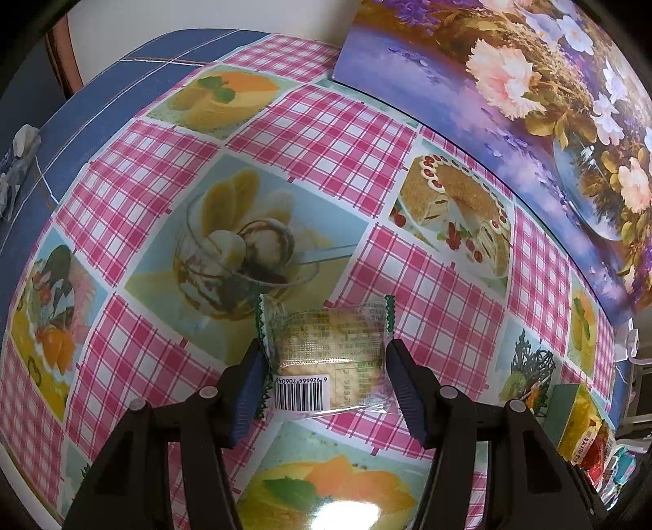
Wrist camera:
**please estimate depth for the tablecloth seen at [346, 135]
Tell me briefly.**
176 millimeters.

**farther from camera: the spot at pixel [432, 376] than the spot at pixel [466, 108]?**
nope

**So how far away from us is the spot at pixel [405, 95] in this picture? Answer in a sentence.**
It's roughly 185 millimeters from the lens.

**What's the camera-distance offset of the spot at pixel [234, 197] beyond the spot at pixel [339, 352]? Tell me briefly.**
34 millimeters, approximately.

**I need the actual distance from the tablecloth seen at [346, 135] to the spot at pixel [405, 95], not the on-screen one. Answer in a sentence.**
They're about 88 millimeters apart.

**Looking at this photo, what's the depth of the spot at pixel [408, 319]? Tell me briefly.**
142 millimeters, roughly.

